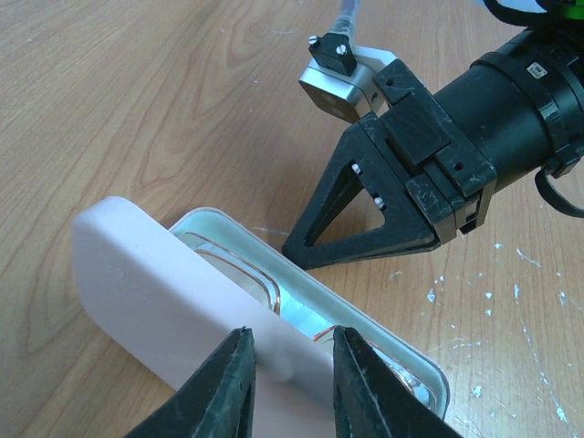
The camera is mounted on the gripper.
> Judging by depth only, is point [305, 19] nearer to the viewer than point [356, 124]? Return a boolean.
False
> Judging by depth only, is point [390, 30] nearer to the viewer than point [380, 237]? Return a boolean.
False
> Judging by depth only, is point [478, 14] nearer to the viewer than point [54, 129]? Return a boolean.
False
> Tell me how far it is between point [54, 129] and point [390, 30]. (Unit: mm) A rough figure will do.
348 mm
